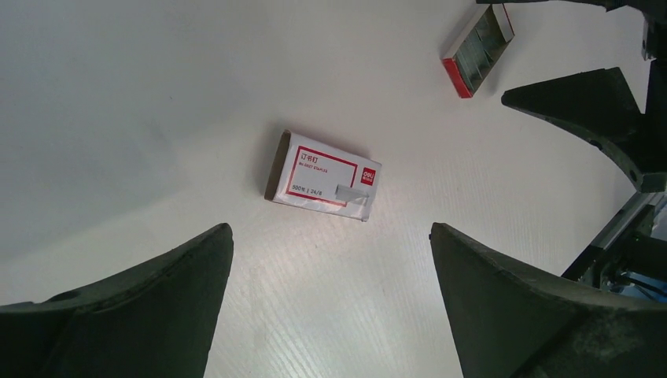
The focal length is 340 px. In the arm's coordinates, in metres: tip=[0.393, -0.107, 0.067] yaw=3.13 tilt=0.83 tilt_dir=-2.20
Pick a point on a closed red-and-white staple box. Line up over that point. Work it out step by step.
Closed red-and-white staple box: pixel (322, 176)
Where the gripper would land: (288, 207)
Gap right in the picture: about 0.022 m
Gap up in the picture: about 0.015 m
Picture right, in the arm's axes = (cos(yaw), sin(yaw)) = (cos(3.13), sin(3.13)) = (-1.000, 0.012)
Picture up, in the arm's axes = (-sin(yaw), cos(yaw)) = (-0.012, -1.000)
Move = gap right * picture right + gap up * picture up = 0.022 * (-1.000, 0.012) + 0.015 * (-0.012, -1.000) = (-0.022, -0.015) m
Goal = tip + move = (0.393, -0.107) + (-0.022, -0.015) = (0.371, -0.122) m
Length of the move = sqrt((-0.022)^2 + (-0.015)^2) = 0.027 m
Lined up before moving (within 0.02 m)? 0.027 >= 0.02, so no
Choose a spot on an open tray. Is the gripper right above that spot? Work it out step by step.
Open tray: pixel (476, 49)
Where the gripper would land: (288, 207)
Gap right in the picture: about 0.155 m
Gap up in the picture: about 0.095 m
Picture right, in the arm's axes = (cos(yaw), sin(yaw)) = (cos(3.13), sin(3.13)) = (-1.000, 0.012)
Picture up, in the arm's axes = (-sin(yaw), cos(yaw)) = (-0.012, -1.000)
Move = gap right * picture right + gap up * picture up = 0.155 * (-1.000, 0.012) + 0.095 * (-0.012, -1.000) = (-0.156, -0.093) m
Goal = tip + move = (0.393, -0.107) + (-0.156, -0.093) = (0.237, -0.200) m
Length of the move = sqrt((-0.156)^2 + (-0.093)^2) = 0.182 m
Lined up (within 0.02 m)? 0.182 >= 0.02, so no
